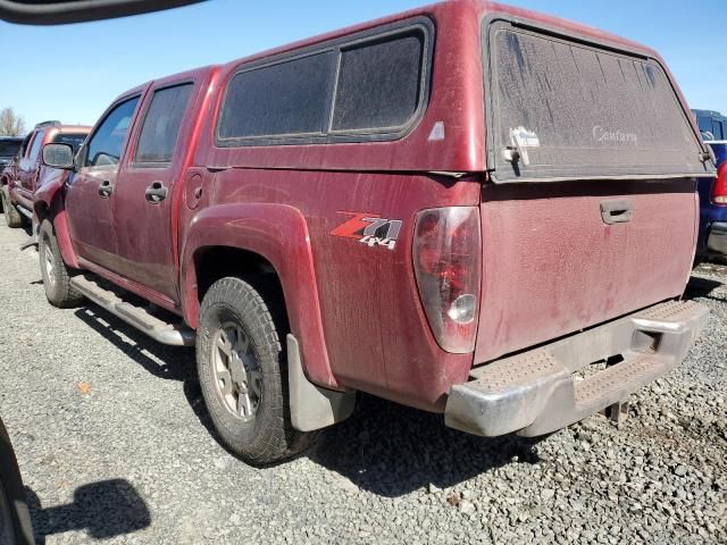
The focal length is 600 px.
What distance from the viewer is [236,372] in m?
3.15

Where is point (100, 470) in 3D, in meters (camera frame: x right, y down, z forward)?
(-1.34, 1.01, 3.04)

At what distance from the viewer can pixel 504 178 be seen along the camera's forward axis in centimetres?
208

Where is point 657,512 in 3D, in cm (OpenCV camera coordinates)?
(131, 107, 268)

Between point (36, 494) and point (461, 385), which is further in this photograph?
point (36, 494)

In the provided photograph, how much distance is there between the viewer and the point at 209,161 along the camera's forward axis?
339 cm

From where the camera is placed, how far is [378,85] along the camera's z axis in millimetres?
2455

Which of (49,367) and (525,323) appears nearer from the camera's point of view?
(525,323)

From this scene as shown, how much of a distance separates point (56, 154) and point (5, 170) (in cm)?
976

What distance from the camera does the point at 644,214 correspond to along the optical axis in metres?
2.82

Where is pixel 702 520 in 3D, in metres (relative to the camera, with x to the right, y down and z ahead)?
(1.48, 1.08, 2.61)

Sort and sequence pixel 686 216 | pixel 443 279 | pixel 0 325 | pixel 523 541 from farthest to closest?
pixel 0 325 → pixel 686 216 → pixel 523 541 → pixel 443 279

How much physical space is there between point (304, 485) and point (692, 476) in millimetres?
1905

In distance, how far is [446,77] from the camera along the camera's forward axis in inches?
84.9

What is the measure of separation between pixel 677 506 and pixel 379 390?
1521mm

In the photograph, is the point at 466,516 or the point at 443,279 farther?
the point at 466,516

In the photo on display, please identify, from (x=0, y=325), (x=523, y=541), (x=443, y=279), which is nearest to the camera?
(x=443, y=279)

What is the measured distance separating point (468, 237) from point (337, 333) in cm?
73

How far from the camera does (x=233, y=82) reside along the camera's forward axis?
136 inches

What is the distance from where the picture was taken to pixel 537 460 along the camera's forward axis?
313cm

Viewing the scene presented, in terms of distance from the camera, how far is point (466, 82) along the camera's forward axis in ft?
6.96

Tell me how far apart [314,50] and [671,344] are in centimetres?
223

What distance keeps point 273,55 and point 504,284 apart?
1.82 metres
